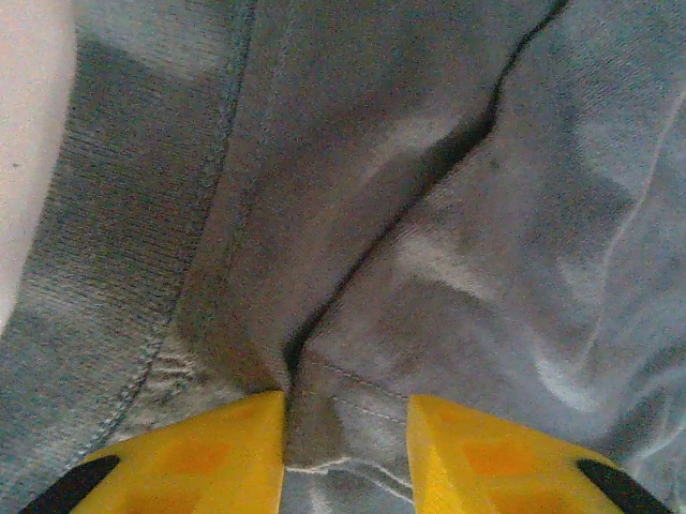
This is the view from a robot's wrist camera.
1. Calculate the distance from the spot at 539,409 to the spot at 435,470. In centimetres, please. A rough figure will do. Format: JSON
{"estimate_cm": 9}
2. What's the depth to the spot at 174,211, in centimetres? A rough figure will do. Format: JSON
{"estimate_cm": 8}
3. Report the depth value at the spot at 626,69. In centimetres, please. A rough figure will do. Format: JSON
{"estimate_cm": 11}
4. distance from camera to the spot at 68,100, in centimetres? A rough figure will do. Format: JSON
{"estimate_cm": 7}
